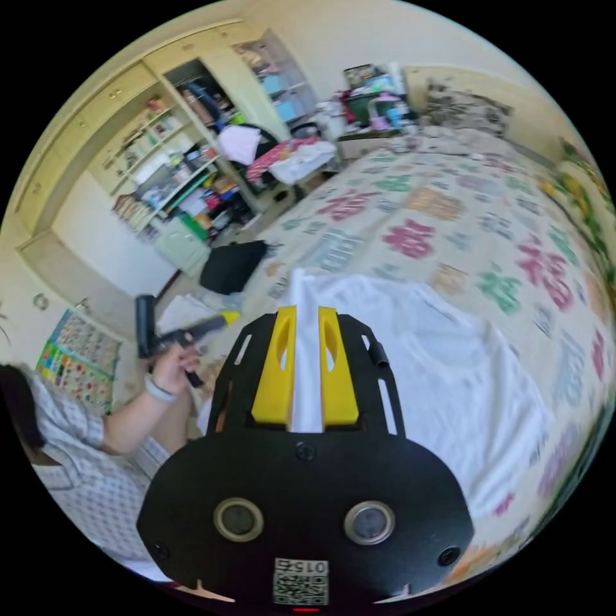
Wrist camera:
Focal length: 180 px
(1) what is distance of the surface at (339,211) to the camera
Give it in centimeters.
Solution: 53.0
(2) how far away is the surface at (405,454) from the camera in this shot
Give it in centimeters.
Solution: 4.1
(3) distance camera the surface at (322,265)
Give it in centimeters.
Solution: 43.1
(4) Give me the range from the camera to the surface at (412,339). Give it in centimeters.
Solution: 26.7
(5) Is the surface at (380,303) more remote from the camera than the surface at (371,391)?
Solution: Yes
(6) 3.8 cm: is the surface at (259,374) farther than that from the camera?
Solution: Yes
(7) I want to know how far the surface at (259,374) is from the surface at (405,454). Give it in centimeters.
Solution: 6.4
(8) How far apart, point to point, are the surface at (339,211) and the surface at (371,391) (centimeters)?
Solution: 59.4
